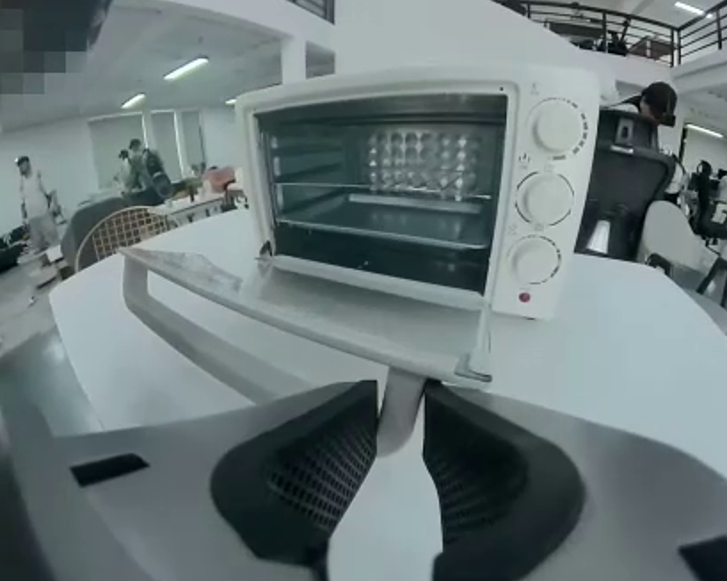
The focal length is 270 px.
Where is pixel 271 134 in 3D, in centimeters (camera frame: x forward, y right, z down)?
(34.2, -13.9, -22.0)

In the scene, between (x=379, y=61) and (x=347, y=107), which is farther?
(x=379, y=61)

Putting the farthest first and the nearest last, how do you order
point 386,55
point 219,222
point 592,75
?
point 386,55 > point 219,222 > point 592,75

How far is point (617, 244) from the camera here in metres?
0.962

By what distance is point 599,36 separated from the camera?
213.6 cm

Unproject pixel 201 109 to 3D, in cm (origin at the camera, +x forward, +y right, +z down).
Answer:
(495.4, -387.8, -398.8)

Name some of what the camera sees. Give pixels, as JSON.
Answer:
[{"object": "boxy white toaster oven", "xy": [418, 182]}, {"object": "drop-down glass door", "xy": [310, 308]}]

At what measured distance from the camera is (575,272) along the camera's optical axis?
38.8cm

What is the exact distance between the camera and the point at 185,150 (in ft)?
17.024

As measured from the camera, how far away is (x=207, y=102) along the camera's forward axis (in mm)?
4832

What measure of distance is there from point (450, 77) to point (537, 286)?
0.225 m

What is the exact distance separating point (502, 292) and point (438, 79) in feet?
0.745

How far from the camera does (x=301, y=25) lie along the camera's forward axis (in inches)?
94.26

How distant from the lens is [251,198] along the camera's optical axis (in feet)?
1.241

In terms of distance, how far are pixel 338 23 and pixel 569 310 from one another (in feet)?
14.406

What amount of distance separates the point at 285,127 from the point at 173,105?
275.32 inches

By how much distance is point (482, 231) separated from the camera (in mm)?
272

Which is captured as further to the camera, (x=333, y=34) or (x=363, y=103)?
(x=333, y=34)
